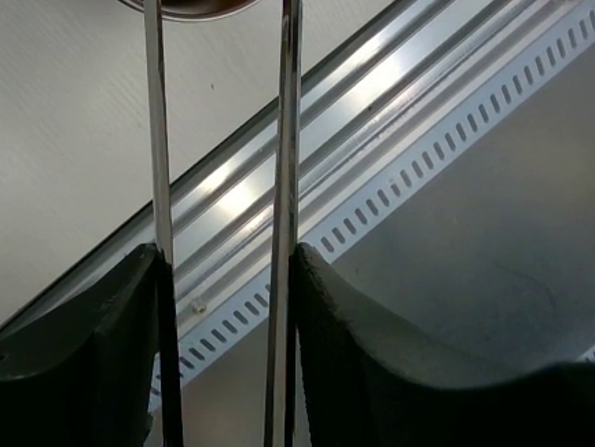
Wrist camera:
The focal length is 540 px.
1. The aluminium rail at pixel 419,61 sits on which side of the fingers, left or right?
right
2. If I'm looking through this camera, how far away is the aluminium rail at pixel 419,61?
14.5 inches
